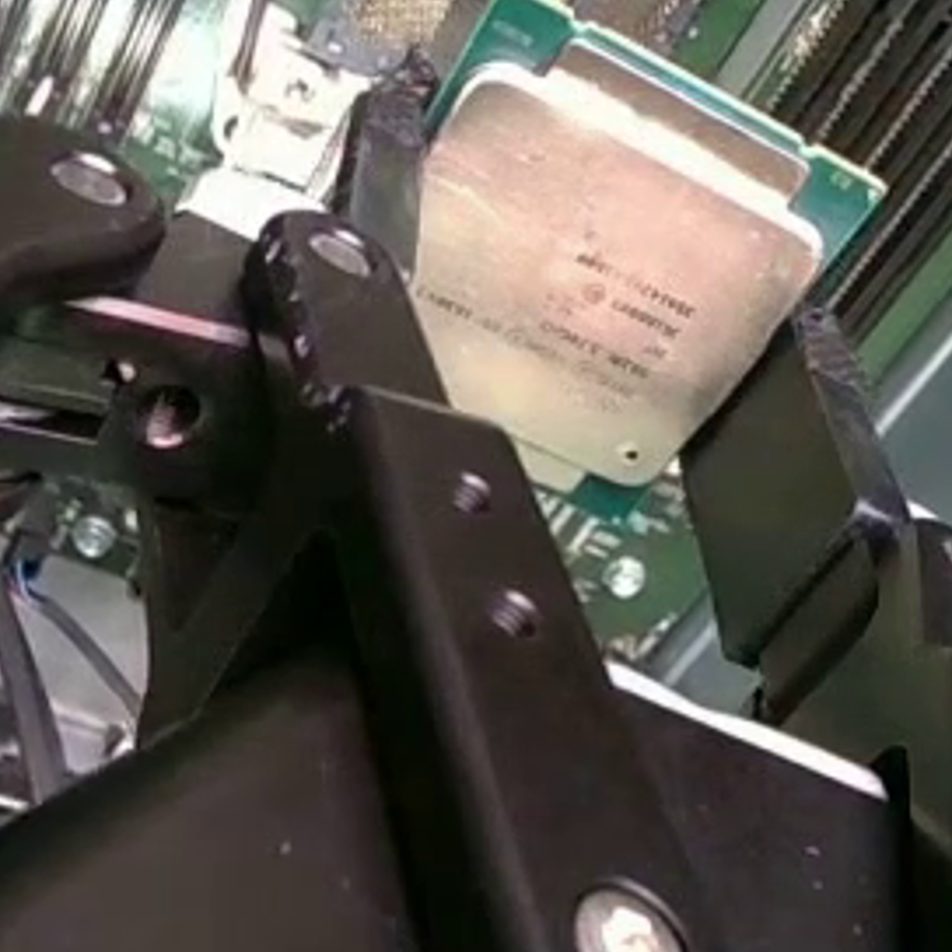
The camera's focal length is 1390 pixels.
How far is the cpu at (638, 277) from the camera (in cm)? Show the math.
Physical size: about 4.3 cm
Opposite edges: (421, 152), (763, 349)
Size in pixels = sqrt((763 - 421)^2 + (349 - 152)^2) = 395 px
Depth = focal length * physical size / size in pixels = 1390 * 4.3 / 395 = 15.1 cm
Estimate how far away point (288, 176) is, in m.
0.209
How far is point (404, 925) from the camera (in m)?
0.066
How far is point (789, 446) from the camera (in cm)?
14.1
